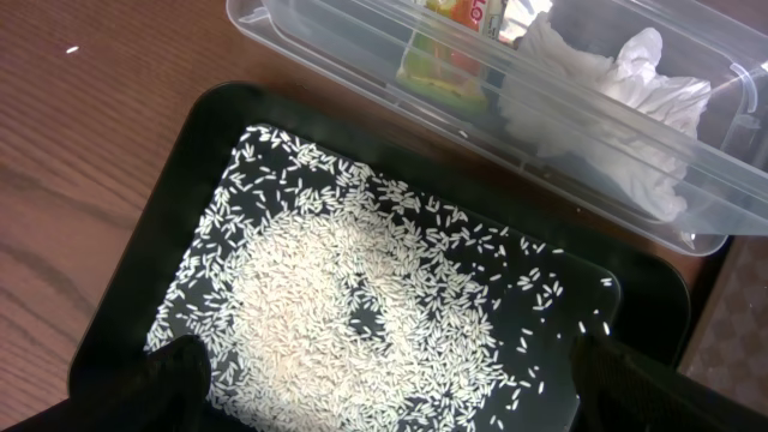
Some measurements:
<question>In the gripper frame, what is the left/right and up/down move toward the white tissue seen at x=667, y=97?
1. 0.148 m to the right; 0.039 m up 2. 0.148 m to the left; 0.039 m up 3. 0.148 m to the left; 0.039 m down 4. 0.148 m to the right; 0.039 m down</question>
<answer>1</answer>
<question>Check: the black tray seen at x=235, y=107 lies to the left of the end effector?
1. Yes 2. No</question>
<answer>1</answer>
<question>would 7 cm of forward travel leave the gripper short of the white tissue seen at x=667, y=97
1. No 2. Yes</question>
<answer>2</answer>
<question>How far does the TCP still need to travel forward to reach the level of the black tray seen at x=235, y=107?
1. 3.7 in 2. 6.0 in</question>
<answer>2</answer>
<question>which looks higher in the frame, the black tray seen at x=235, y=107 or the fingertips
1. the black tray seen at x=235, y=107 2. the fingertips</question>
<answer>1</answer>
